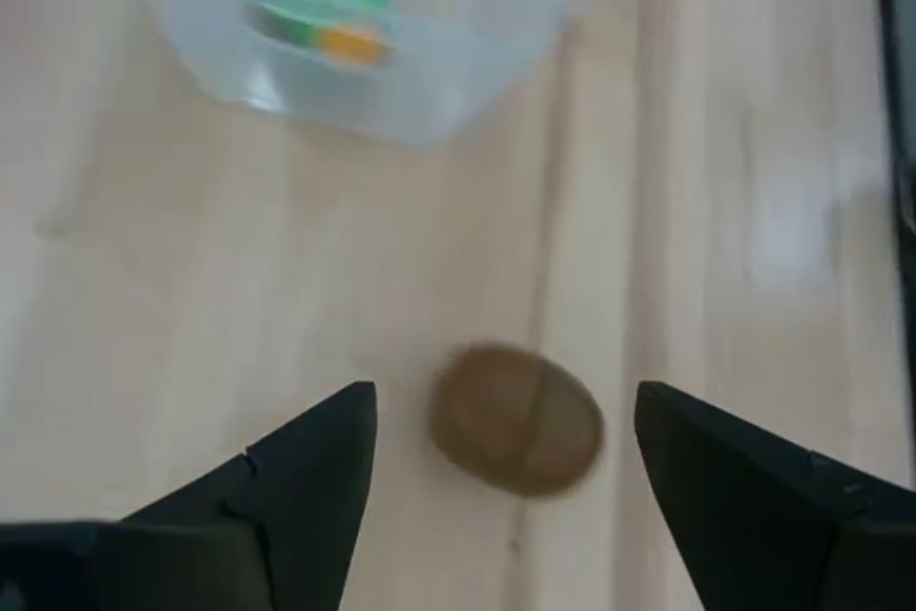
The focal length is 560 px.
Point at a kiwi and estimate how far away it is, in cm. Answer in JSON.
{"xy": [517, 417], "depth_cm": 19.1}
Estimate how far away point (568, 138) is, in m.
0.28
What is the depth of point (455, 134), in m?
0.24
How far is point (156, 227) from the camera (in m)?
0.21
